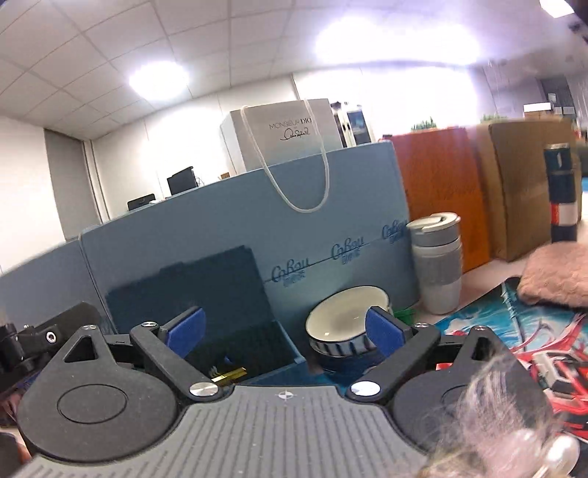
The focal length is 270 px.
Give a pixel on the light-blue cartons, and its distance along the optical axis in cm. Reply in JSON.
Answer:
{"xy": [330, 220], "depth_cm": 36.7}

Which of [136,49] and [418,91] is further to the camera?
[418,91]

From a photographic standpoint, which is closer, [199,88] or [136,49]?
[136,49]

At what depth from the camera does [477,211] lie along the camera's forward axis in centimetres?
44.8

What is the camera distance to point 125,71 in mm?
2025

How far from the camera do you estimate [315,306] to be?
37.6 cm

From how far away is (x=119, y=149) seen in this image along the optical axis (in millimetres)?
3389

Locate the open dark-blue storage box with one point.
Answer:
(283, 361)

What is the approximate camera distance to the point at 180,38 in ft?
6.160

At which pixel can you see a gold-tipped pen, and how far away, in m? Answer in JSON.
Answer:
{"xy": [228, 374], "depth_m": 0.312}

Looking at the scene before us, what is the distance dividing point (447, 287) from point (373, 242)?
0.446ft

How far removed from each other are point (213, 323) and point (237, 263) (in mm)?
82

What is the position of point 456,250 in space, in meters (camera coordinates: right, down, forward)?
(0.246, 0.010, 0.342)

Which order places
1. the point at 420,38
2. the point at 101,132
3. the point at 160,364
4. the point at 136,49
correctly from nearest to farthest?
1. the point at 160,364
2. the point at 136,49
3. the point at 420,38
4. the point at 101,132

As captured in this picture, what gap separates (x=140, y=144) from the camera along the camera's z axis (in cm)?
343.1

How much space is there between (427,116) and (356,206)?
4563 mm

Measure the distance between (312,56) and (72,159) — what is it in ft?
11.726

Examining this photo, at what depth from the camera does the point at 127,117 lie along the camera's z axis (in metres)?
3.151

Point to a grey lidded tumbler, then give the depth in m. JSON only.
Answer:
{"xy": [437, 261], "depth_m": 0.348}

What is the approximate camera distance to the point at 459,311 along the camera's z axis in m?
0.359

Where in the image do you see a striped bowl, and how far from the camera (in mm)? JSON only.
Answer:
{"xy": [347, 327], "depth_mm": 306}

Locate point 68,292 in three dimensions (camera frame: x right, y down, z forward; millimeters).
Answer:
(-318, 70, 305)
